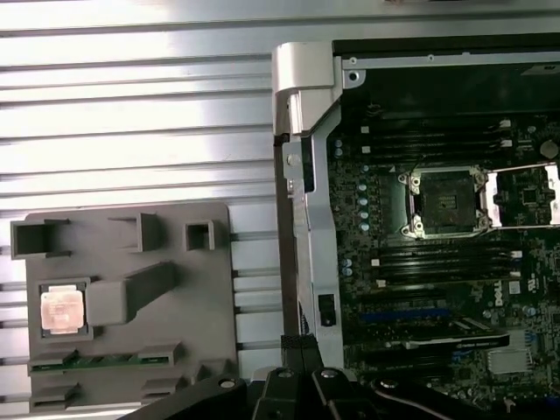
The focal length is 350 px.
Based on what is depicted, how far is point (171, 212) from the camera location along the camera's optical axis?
0.38 m

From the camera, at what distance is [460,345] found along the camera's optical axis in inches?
11.55

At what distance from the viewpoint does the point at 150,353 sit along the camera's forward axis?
13.79 inches

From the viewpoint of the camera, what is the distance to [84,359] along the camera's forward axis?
1.180ft

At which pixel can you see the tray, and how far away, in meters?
(174, 305), 0.372 meters

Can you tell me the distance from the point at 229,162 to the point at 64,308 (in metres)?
0.23

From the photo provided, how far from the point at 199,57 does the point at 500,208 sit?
0.37 metres

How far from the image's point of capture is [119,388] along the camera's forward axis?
0.37m

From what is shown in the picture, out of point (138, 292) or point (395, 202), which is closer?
point (138, 292)

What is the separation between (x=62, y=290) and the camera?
0.36 meters

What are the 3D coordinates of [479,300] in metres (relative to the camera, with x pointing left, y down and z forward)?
(-0.214, 0.093, 0.366)

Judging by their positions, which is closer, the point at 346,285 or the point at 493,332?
the point at 493,332

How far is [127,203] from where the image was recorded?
0.38 meters

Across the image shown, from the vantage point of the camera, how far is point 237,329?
37.9 centimetres

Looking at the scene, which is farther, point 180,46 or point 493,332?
point 180,46

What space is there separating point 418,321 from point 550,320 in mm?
158

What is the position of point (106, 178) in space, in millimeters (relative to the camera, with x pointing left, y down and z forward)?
(190, -38, 382)

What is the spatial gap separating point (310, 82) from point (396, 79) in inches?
2.72
